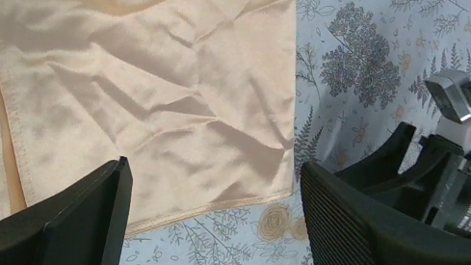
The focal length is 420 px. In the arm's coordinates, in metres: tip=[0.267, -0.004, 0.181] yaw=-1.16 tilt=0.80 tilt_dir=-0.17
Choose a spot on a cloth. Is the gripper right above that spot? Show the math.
Cloth: pixel (127, 1)
Going straight down, the gripper lands at: (96, 91)
Gap right in the image ~ 0.024 m
Gap up in the image ~ 0.063 m
Image right, in the arm's axes = (cos(yaw), sin(yaw)) = (cos(-1.16), sin(-1.16)) = (0.399, -0.917)
Image up, in the arm's axes = (-sin(yaw), cos(yaw)) = (0.917, 0.399)
Move = gap right * image right + gap up * image up = 0.024 * (0.399, -0.917) + 0.063 * (0.917, 0.399) = (0.067, 0.003) m
Target = tip + move = (0.267, -0.004) + (0.067, 0.003) = (0.334, -0.001) m
Length of the move = sqrt(0.067**2 + 0.003**2) = 0.067 m
Lined up (within 0.02 m)? 0.067 >= 0.02, so no
